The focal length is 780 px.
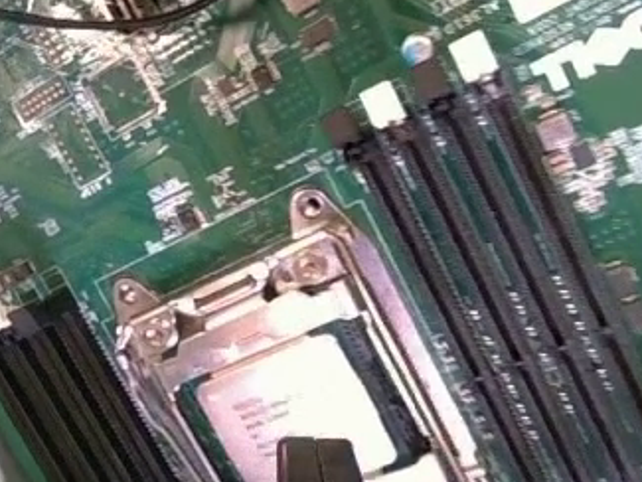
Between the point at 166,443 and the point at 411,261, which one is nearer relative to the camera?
the point at 411,261

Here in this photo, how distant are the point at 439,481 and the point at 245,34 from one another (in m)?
0.119

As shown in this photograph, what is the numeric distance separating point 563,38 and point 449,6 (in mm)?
25

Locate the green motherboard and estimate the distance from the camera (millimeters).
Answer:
[218, 26], 183 millimeters

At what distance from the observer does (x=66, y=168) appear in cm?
20.0

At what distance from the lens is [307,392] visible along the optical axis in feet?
0.640

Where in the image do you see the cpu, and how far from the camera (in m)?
(295, 403), 0.197 m

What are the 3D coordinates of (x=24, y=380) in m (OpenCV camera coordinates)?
(-0.085, 0.040, 0.217)

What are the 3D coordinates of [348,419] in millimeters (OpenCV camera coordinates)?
(7, 45, 195)

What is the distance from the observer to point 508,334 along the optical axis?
18.6cm

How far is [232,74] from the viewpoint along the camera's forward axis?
18.5 cm

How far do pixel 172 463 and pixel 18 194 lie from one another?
0.286 feet

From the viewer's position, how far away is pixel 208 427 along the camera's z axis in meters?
0.208

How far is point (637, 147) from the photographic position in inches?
6.80

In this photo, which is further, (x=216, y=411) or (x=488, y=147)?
(x=216, y=411)

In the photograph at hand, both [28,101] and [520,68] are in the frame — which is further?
[28,101]

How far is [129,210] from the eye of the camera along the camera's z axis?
0.200 metres

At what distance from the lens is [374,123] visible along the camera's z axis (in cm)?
16.4

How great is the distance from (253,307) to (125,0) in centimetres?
7.9
